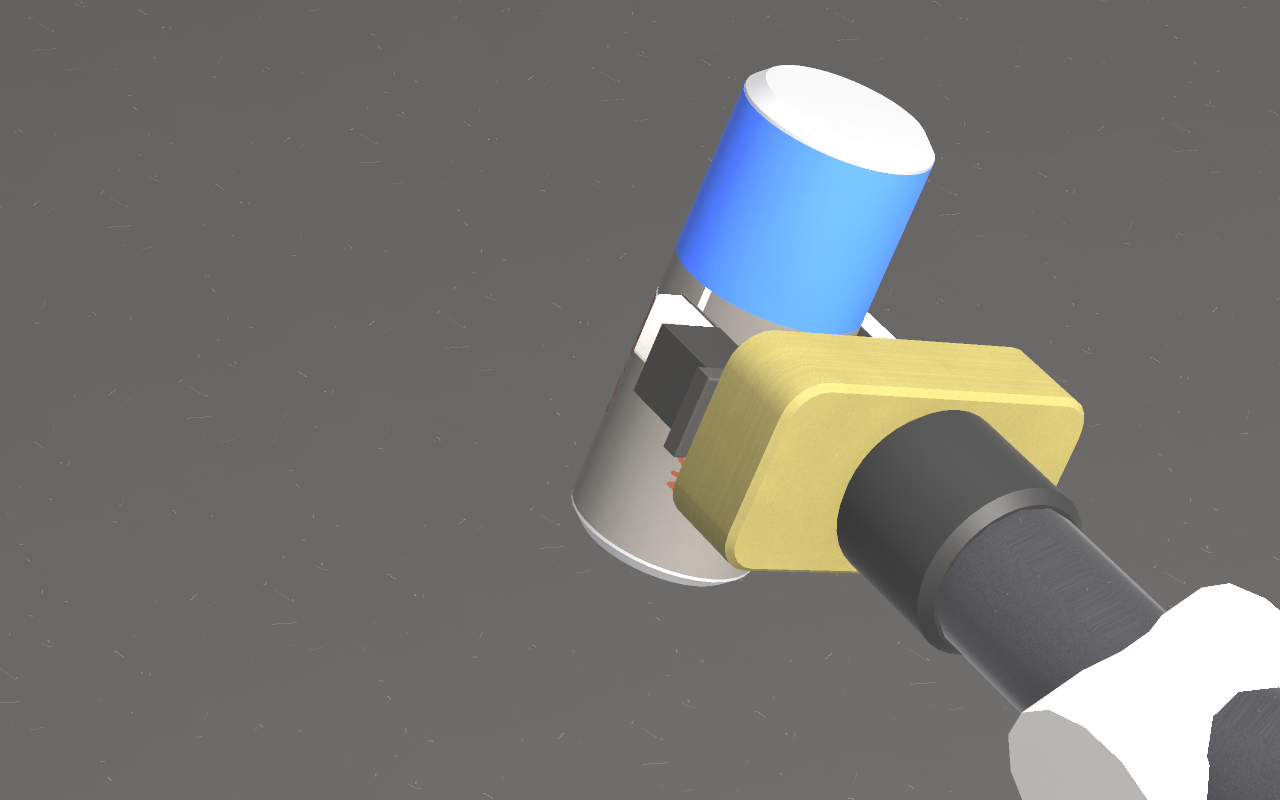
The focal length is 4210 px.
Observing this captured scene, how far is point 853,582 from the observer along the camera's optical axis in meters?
2.291

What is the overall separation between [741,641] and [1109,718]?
4.291 ft

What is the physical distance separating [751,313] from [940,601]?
4.06 inches

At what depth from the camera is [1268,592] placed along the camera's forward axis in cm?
229.6

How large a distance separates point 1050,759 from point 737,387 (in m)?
0.127

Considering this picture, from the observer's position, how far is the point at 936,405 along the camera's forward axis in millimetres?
1049

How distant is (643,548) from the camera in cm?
111.1

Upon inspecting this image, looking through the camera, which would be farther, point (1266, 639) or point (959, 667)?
point (959, 667)

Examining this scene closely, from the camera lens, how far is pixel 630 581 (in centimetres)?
228.6

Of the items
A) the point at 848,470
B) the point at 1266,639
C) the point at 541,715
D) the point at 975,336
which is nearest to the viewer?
the point at 1266,639

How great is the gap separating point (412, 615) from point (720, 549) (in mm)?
1236

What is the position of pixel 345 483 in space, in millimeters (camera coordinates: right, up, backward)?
(-163, -46, -2324)

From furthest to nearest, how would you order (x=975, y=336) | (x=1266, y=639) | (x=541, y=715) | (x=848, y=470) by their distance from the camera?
(x=975, y=336), (x=541, y=715), (x=848, y=470), (x=1266, y=639)

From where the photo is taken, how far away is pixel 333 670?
7.353 ft

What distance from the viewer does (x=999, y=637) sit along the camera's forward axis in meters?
1.004

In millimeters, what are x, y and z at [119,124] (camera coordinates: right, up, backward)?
(-309, 163, -2495)

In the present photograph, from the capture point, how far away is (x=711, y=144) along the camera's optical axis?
8.204ft

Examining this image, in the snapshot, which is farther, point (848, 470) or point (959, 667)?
point (959, 667)

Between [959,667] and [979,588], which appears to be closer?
[979,588]

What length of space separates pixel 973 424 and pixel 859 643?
122.6 centimetres

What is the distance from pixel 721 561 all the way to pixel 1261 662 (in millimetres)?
192

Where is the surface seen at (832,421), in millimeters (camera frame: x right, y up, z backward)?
(47, -5, -1031)

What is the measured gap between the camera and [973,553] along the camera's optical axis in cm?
101.5
